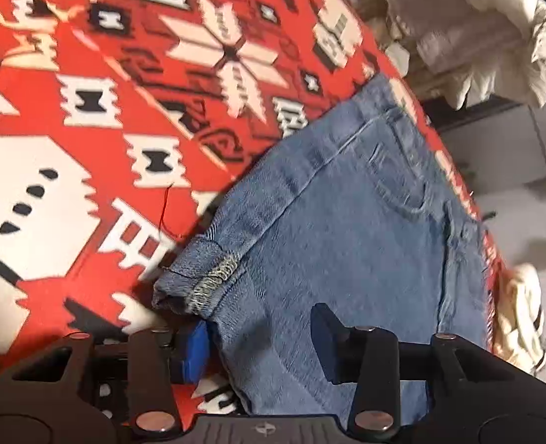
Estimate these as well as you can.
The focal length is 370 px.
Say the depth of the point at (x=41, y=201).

128 millimetres.

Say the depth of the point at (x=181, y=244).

172 millimetres.

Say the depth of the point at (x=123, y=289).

146 millimetres.

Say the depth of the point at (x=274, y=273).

200 millimetres.

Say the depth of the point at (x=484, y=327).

459 millimetres.

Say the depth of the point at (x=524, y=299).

522 millimetres.

